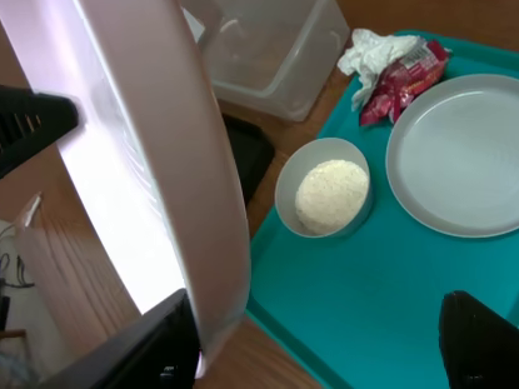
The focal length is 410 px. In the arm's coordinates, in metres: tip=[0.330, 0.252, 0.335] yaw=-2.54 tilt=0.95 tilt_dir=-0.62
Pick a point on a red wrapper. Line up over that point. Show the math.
Red wrapper: at (414, 71)
Where the gripper would land: (478, 343)
Offset right in the picture ~ -0.023 m
Offset up in the picture ~ 0.284 m
Picture right, in the arm's axes = (cos(yaw), sin(yaw)) = (cos(-2.54), sin(-2.54)) = (-0.824, -0.566)
Picture up, in the arm's axes = (-sin(yaw), cos(yaw)) = (0.566, -0.824)
Move = offset right * picture right + offset up * picture up = -0.023 * (-0.824, -0.566) + 0.284 * (0.566, -0.824) = (0.180, -0.221) m
Target = tip + move = (0.330, 0.252) + (0.180, -0.221) = (0.510, 0.031) m
Distance to move = sqrt(0.180**2 + (-0.221)**2) = 0.285 m
Lined up before moving (within 0.02 m)? 0.285 >= 0.02, so no
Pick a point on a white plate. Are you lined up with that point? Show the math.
White plate: at (480, 149)
Where the gripper would land: (478, 343)
Offset right in the picture ~ 0.031 m
Offset up in the picture ~ 0.193 m
Picture right, in the arm's axes = (cos(yaw), sin(yaw)) = (cos(-2.54), sin(-2.54)) = (-0.824, -0.566)
Picture up, in the arm's axes = (-sin(yaw), cos(yaw)) = (0.566, -0.824)
Move = offset right * picture right + offset up * picture up = 0.031 * (-0.824, -0.566) + 0.193 * (0.566, -0.824) = (0.084, -0.177) m
Target = tip + move = (0.330, 0.252) + (0.084, -0.177) = (0.414, 0.075) m
Distance to move = sqrt(0.084**2 + (-0.177)**2) = 0.196 m
Lined up (within 0.02 m)? 0.196 >= 0.02, so no
